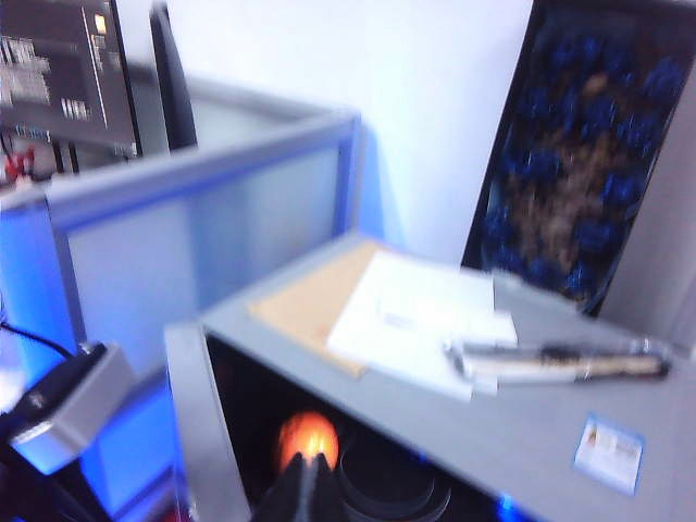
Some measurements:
> I'd like to know which is nearer the camera: the spot at pixel (299, 145) or the spot at pixel (639, 157).
The spot at pixel (639, 157).
> I'd like to know which is nearer the camera: the spot at pixel (109, 362) or the spot at pixel (437, 125).
The spot at pixel (109, 362).
> I'd like to know which is nearer the camera: the spot at pixel (393, 54) or the spot at pixel (244, 145).
The spot at pixel (244, 145).
> what is distance of the spot at pixel (107, 250) to the camera
[cm] A rough figure will do.
Approx. 54 centimeters.
> Estimate the real-world distance between the spot at pixel (107, 250) and the spot at pixel (639, 157). [cm] A rough figure will do.
Approx. 67 centimeters.
> Measure the spot at pixel (109, 362) to the spot at pixel (244, 145), straight line. [cm] A rough figure will do.
Approx. 46 centimeters.
> How far is the spot at pixel (393, 54) to the spot at pixel (299, 145), in cm? A rough figure will do.
Approx. 26 centimeters.
